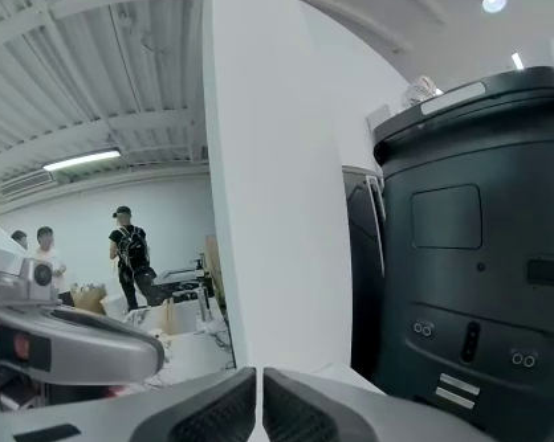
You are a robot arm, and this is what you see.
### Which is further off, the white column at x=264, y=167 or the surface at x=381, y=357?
surface at x=381, y=357

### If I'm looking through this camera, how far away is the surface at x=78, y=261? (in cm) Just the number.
275.3

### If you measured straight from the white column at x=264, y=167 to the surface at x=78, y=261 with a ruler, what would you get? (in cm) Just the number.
449.3

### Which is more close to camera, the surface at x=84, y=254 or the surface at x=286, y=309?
surface at x=286, y=309

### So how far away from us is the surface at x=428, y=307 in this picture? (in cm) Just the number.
37.1

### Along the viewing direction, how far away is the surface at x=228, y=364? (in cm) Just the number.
55.4

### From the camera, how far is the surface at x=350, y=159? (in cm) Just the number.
169.5

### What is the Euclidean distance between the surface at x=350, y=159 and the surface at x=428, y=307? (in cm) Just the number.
152.7

